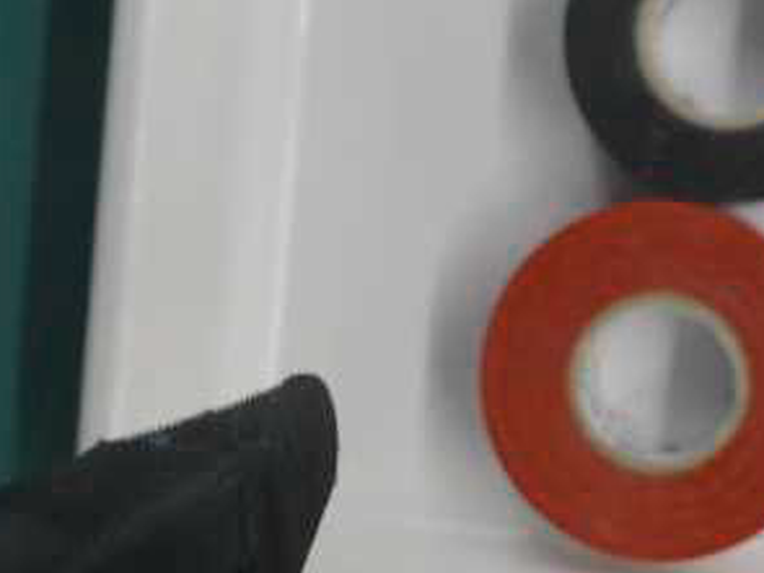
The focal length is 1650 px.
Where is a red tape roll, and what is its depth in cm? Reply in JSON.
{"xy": [692, 257], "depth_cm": 33.0}
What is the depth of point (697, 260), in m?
0.330
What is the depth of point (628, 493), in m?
0.334
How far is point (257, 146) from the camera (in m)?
0.356
